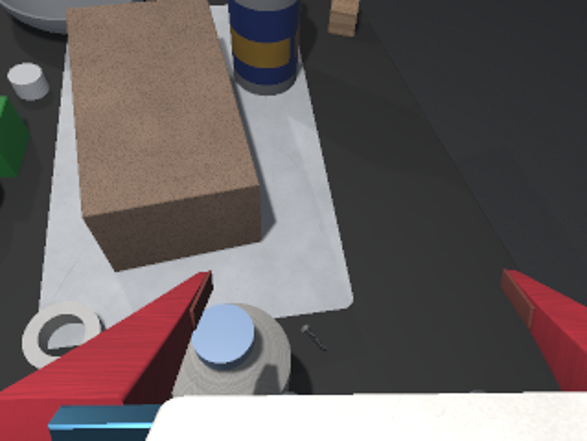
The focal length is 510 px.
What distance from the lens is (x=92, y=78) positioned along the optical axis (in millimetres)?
426

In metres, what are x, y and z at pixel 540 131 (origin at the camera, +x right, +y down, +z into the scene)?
(0.842, -0.303, 1.684)

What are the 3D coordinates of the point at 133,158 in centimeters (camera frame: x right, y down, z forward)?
(-11.5, -4.4, 38.6)

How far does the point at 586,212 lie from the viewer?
151.5cm

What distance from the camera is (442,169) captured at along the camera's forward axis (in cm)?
50.1

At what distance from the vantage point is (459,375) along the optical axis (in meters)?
0.39

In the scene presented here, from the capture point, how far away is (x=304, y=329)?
404 millimetres

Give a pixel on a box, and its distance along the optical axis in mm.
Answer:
(159,133), 399 mm

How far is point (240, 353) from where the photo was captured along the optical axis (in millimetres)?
247

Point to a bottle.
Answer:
(229, 350)

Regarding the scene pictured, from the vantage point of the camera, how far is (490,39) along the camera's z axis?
1.92 metres

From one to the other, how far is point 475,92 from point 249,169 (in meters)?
1.59

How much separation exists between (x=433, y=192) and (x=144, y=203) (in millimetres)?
267

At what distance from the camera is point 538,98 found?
176.7cm

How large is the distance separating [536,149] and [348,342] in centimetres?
148.9

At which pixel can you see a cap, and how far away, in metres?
[28, 81], 0.512 metres
